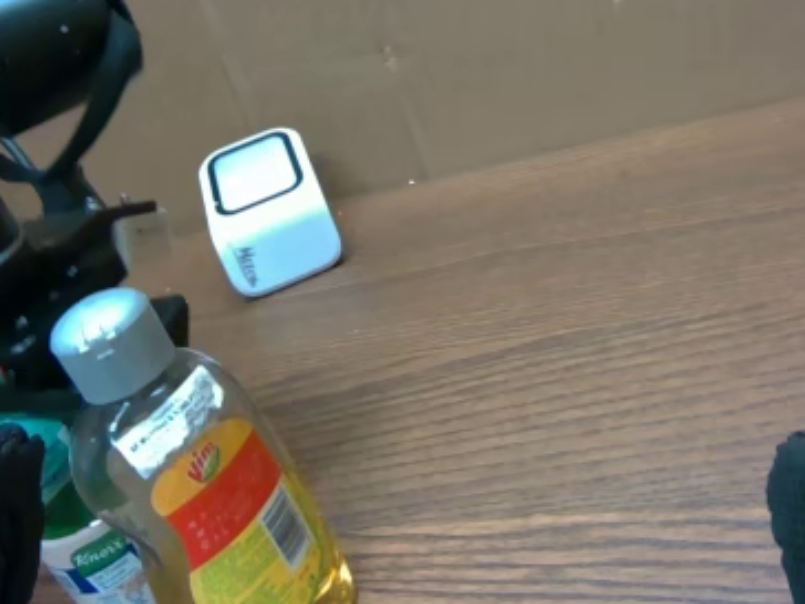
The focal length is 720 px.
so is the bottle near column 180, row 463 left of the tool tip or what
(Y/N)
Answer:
Y
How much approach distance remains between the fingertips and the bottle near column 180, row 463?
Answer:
9.9 cm
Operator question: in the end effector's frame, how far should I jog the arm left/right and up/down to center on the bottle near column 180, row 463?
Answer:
left by 7.8 cm, down by 9.7 cm
